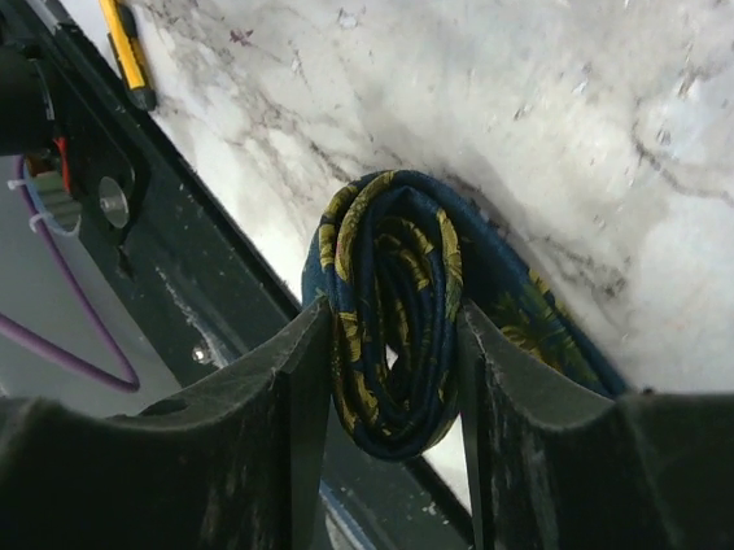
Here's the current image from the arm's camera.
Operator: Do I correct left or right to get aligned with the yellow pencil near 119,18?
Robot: left
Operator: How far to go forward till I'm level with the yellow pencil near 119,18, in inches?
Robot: 6.1
